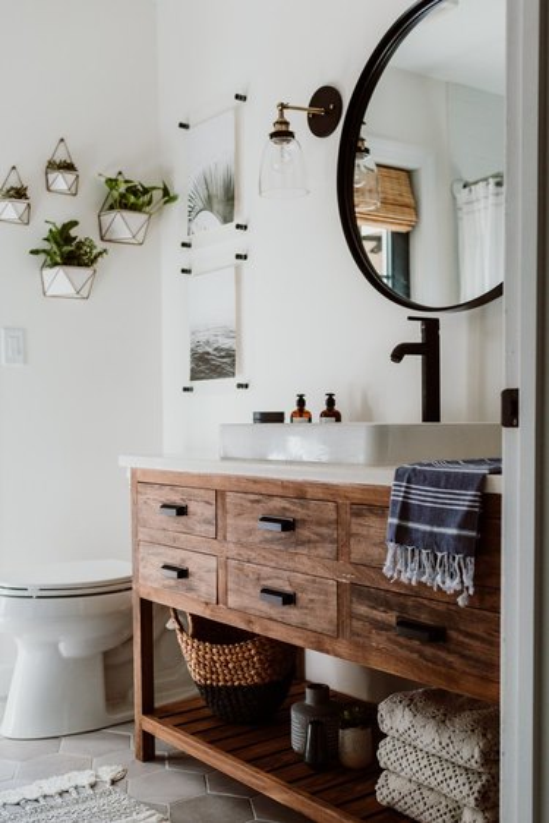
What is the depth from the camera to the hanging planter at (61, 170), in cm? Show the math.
Edge pixels: (62, 137), (61, 195)
Physical size across the view ≈ 18.6 cm
Size in pixels = √((62 - 61)² + (195 - 137)²) = 58 px
Focal length ≈ 910 px
Distance = focal length × physical size / size in pixels = 910 × 18.6 / 58 = 291.8 cm
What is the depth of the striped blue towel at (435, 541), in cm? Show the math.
Edge pixels: (494, 458), (460, 606)
Physical size across the view ≈ 23.8 cm
Size in pixels = √((494 - 460)² + (606 - 458)²) = 152 px
Distance = focal length × physical size / size in pixels = 910 × 23.8 / 152 = 142.5 cm
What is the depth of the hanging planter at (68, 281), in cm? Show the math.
Edge pixels: (41, 282), (93, 283)
Physical size across the view ≈ 16.8 cm
Size in pixels = √((93 - 41)² + (283 - 282)²) = 52 px
Distance = focal length × physical size / size in pixels = 910 × 16.8 / 52 = 294.0 cm
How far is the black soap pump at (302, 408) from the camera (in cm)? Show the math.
Edge pixels: (301, 393), (301, 422)
Physical size across the view ≈ 7.4 cm
Size in pixels = 422 - 393 = 29 px
Distance = focal length × physical size / size in pixels = 910 × 7.4 / 29 = 232.2 cm
